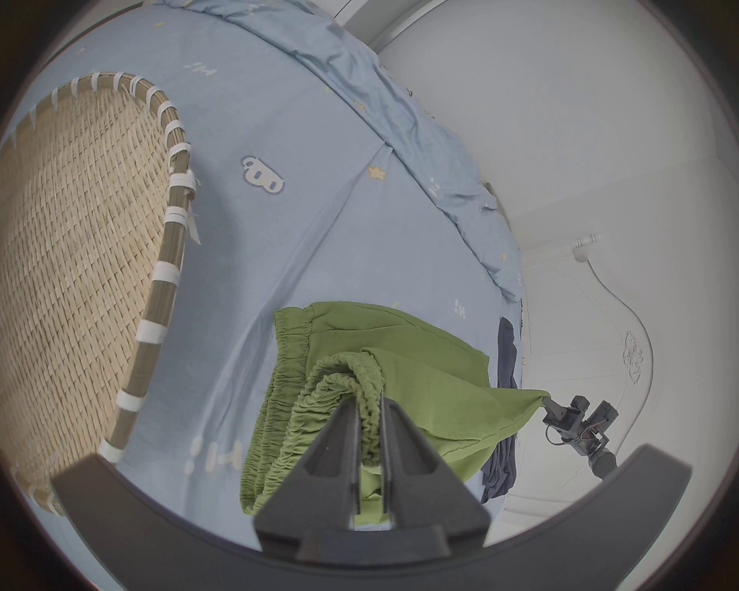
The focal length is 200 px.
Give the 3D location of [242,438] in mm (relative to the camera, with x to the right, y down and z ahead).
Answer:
(-97, 110, 116)

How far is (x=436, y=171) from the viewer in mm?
395

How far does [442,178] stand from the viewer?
40.5 cm

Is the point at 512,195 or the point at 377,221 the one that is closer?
the point at 377,221

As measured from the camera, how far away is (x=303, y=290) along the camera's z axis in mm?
180

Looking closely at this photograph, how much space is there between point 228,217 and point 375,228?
0.590ft

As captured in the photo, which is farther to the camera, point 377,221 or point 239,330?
point 377,221

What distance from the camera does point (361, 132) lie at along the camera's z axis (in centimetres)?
29.5

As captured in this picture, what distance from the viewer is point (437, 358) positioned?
0.273 meters

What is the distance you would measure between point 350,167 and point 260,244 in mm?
181

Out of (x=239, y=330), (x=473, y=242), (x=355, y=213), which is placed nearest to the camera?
(x=239, y=330)

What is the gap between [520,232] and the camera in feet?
4.112

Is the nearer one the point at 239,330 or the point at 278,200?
the point at 239,330

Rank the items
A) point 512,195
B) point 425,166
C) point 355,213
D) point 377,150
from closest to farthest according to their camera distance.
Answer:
point 355,213
point 377,150
point 425,166
point 512,195

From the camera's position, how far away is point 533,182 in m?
1.066

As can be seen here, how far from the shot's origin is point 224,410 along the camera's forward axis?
0.112m

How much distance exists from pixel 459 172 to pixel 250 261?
1.807 feet

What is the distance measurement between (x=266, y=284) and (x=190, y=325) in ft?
0.221

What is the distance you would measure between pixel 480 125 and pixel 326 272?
1.467 meters

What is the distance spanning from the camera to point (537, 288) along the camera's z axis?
92.2 centimetres

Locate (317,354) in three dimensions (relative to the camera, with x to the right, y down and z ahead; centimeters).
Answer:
(-4.1, 4.7, 15.2)

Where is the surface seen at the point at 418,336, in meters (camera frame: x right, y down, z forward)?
(0.065, 0.053, 0.252)

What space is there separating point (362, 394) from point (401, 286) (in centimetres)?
20.5
